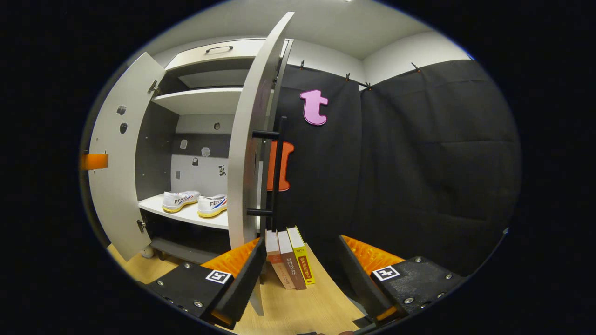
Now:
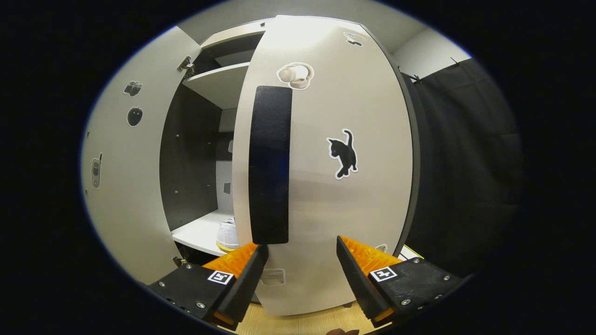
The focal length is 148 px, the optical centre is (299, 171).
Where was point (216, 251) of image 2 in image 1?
[161, 212]
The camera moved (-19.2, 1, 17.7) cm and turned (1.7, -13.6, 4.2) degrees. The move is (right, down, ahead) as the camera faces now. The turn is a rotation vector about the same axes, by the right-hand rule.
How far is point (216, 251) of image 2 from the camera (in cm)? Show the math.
Match in image 1: (161, 212)
Lens distortion: too large to triangulate
Depth ≈ 23.6 cm
